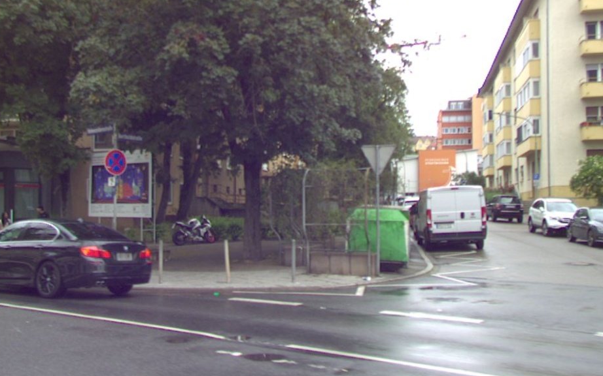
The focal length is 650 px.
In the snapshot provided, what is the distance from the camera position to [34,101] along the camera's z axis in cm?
1862

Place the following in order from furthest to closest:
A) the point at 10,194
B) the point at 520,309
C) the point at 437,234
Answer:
the point at 10,194 > the point at 437,234 > the point at 520,309

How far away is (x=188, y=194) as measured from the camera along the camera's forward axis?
113ft

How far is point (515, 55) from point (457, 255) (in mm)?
42027

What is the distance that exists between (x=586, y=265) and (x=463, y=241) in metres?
5.23

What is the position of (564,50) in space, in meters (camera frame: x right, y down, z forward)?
(18.52, -9.48, 47.93)

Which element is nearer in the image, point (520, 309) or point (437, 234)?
point (520, 309)

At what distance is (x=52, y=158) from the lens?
19.4m

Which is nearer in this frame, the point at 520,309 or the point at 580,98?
the point at 520,309

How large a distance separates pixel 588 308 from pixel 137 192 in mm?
13011

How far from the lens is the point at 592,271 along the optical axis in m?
16.8

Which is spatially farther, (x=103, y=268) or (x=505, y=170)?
(x=505, y=170)

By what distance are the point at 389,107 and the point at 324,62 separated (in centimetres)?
688

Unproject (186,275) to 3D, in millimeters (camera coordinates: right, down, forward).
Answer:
(-2856, 2104, 15938)

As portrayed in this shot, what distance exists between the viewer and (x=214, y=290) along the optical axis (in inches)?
523

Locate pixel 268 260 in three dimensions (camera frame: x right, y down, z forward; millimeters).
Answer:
(-1026, 2123, 19546)

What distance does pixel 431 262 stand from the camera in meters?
20.5

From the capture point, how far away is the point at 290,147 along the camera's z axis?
58.7 feet

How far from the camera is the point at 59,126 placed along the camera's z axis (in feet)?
62.6

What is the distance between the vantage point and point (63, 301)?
11.0 metres

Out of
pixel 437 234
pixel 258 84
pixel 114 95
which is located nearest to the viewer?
pixel 114 95

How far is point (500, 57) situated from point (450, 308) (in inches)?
2297

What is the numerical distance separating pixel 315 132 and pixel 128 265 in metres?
6.21
